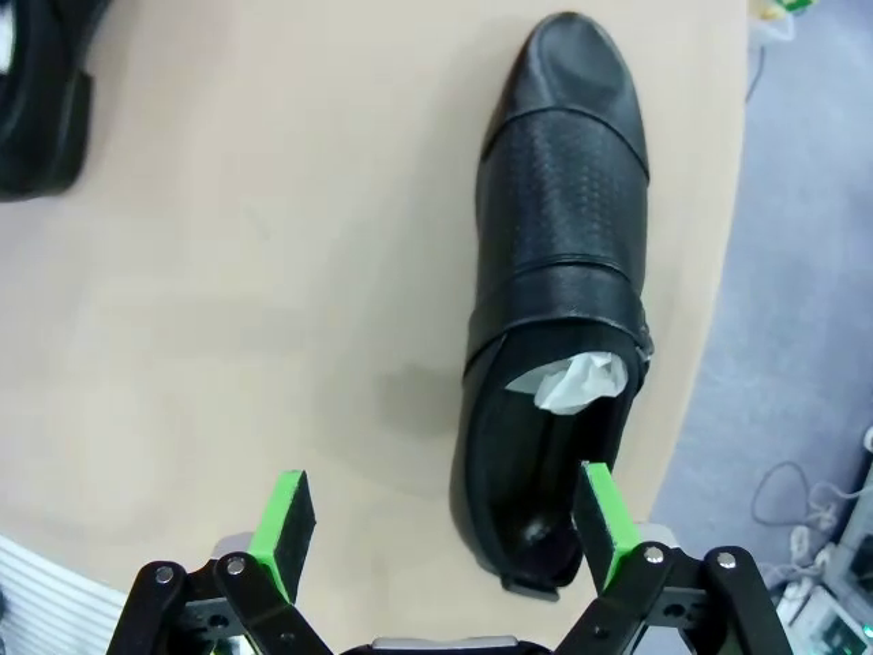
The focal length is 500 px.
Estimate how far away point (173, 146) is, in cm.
23.9
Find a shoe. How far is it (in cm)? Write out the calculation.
Location: (562, 183)
Opposite edges: (476, 298), (642, 312)
Size in pixels = sqrt((642 - 476)^2 + (312 - 298)^2) = 167 px
Real size: about 6.6 cm
Distance = focal length * real size / size in pixels = 500 * 6.6 / 167 = 19.8 cm
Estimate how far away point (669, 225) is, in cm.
25.5
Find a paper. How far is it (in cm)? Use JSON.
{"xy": [565, 385], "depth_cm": 18.5}
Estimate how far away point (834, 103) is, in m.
1.039
